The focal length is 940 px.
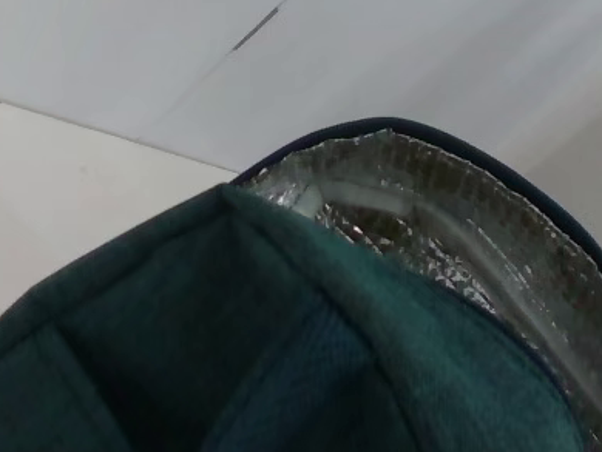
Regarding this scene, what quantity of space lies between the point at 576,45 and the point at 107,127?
75.0cm

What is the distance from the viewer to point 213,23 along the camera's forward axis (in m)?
0.62

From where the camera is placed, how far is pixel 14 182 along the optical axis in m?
0.51

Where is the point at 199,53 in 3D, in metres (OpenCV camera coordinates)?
(-0.069, -0.118, 0.644)

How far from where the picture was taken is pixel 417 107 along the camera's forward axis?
1.02 metres

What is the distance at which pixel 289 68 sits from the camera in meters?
0.75

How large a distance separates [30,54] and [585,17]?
0.79 metres

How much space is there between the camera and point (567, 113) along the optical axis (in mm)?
1513

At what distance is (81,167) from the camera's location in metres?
0.60

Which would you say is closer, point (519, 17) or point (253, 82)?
point (253, 82)

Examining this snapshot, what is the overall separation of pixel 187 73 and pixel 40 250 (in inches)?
8.48

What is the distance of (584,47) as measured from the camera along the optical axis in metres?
1.23

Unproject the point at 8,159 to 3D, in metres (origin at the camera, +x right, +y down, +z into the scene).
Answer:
(-0.162, -0.037, 0.523)

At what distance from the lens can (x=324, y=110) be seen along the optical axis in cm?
86.5

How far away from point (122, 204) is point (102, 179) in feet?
0.07

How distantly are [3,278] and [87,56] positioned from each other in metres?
0.18

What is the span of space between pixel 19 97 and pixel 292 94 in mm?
283

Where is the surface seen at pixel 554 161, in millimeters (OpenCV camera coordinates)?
(467, -119, 1745)

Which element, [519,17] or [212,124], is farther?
[519,17]

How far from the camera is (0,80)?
21.17 inches
